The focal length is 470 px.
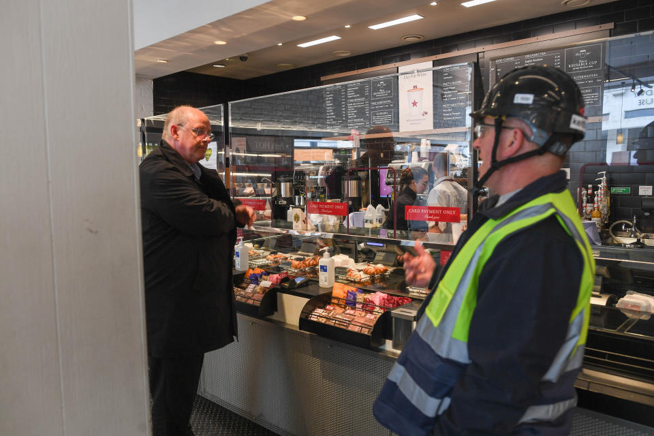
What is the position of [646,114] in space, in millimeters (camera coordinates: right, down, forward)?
(1783, -580, 2652)

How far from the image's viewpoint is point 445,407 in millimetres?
1308

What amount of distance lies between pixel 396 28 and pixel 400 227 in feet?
11.9

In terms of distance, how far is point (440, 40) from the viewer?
6172mm

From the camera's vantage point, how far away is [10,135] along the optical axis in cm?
70

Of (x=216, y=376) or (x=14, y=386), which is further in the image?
(x=216, y=376)

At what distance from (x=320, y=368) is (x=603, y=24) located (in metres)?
4.62

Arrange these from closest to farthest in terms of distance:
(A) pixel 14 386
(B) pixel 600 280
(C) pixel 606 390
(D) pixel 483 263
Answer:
(A) pixel 14 386, (D) pixel 483 263, (C) pixel 606 390, (B) pixel 600 280

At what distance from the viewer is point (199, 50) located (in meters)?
4.17

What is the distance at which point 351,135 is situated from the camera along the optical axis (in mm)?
3227

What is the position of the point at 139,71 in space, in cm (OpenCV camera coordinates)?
(-203, -159, 514)

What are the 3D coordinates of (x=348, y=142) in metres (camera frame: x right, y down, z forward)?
(0.15, -0.51, 3.24)

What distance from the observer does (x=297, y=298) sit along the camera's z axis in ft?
9.77

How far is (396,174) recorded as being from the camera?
2.96 meters

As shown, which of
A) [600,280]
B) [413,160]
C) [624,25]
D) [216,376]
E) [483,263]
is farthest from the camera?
[624,25]

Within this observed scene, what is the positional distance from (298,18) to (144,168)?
5.09 ft

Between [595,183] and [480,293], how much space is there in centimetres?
267

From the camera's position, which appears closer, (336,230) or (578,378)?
(578,378)

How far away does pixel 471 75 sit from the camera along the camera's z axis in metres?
2.52

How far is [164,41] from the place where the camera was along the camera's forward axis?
3.88m

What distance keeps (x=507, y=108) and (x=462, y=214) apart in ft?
4.53

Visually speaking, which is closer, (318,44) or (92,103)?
(92,103)

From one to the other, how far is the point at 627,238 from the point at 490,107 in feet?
8.73
